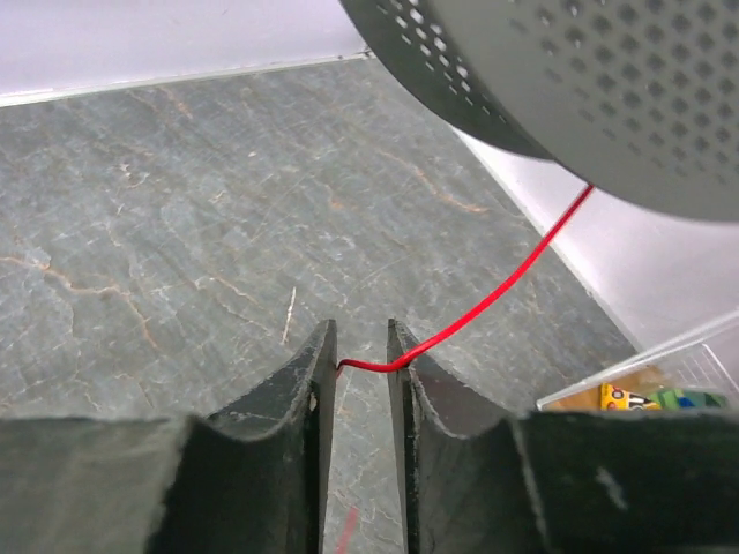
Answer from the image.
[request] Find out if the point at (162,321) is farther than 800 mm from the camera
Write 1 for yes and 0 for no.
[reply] 0
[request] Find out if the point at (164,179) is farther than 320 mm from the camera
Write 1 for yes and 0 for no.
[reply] 1
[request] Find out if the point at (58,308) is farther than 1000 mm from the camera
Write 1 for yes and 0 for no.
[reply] 0
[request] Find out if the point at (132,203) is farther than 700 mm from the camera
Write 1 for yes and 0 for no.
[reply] 0
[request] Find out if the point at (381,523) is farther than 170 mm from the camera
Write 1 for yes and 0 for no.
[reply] 1
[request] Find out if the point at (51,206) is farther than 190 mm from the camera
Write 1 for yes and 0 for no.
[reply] 1
